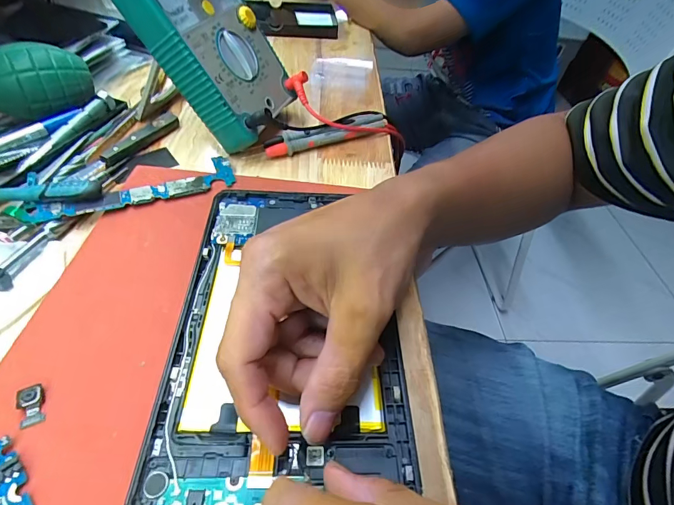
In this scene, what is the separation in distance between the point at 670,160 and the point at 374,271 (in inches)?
9.38

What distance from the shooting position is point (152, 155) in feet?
1.098

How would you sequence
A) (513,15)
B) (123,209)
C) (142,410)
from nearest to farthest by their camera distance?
(142,410) → (123,209) → (513,15)

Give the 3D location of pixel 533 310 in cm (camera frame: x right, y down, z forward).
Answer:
(62.4, 18.5, 121.0)

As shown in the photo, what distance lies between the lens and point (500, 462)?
35.6cm

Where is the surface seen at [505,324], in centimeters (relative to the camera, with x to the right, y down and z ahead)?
(50.7, 21.5, 114.6)

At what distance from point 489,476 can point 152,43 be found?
46.5 centimetres

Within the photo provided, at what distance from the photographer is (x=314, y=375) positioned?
164 millimetres

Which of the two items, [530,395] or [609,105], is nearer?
[609,105]

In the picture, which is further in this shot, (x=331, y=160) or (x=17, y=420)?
(x=331, y=160)

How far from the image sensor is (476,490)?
13.98 inches

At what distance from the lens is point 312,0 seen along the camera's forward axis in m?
0.612

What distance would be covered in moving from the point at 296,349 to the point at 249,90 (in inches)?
9.37

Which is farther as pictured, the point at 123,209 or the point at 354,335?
the point at 123,209

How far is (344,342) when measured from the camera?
0.162m

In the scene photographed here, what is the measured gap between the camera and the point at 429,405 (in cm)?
20.7

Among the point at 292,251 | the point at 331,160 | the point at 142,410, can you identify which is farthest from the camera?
the point at 331,160

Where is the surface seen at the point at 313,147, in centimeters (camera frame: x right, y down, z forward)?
(-2.2, -9.9, 35.9)

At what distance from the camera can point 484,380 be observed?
38.4 cm

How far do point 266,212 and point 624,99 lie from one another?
271 millimetres

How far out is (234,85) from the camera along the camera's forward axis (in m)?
0.315

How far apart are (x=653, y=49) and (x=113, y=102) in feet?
2.613

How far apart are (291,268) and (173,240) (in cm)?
14.2
